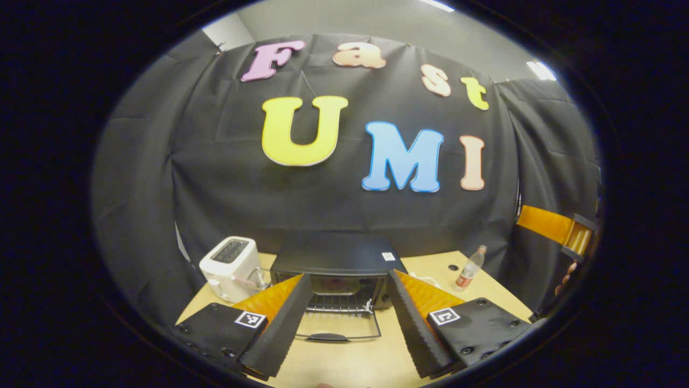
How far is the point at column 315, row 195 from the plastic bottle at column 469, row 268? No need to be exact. 26 inches.
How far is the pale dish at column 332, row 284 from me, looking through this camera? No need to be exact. 19 inches.
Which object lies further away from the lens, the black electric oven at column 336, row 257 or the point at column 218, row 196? The point at column 218, row 196.
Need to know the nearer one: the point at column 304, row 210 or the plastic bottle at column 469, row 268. The plastic bottle at column 469, row 268.
